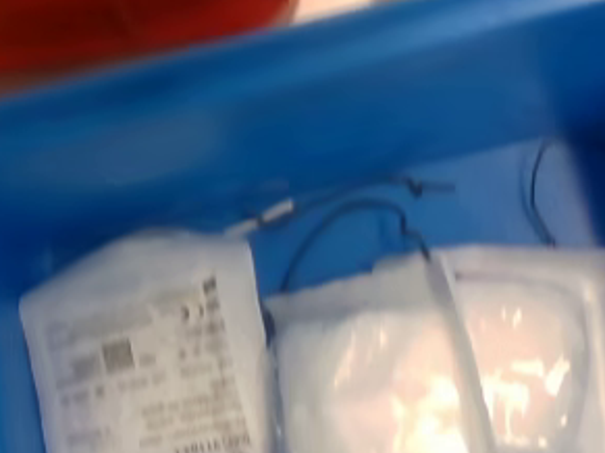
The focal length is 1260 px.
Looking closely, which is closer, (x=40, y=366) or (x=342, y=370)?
(x=342, y=370)

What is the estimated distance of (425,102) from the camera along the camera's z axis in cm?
33.5

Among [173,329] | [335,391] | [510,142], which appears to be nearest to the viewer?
[335,391]

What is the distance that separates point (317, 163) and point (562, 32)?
0.309 ft

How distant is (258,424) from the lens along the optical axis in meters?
0.37

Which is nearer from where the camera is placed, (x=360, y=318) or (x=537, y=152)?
(x=360, y=318)

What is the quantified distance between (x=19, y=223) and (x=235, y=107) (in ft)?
0.32

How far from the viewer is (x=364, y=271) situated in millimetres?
398

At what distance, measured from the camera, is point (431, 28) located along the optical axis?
0.953 feet

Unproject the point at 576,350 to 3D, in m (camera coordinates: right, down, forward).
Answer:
(0.075, 0.033, 0.363)

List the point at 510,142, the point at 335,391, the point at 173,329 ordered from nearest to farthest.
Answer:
the point at 335,391
the point at 173,329
the point at 510,142

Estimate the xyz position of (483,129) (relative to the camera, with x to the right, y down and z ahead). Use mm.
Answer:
(53, -29, 377)

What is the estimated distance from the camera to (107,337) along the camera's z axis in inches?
14.56

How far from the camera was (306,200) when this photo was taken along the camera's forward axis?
0.40m

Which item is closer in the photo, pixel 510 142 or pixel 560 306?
pixel 560 306

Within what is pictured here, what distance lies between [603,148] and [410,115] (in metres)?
0.08

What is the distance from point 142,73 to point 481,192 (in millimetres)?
146

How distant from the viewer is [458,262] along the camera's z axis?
380 millimetres

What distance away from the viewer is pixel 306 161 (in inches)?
14.53

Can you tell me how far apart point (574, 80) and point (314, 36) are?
9.0cm

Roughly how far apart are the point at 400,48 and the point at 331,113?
4.0cm

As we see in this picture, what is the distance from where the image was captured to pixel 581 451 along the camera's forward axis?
369mm

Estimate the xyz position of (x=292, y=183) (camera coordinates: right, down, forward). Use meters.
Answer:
(-0.003, -0.013, 0.394)
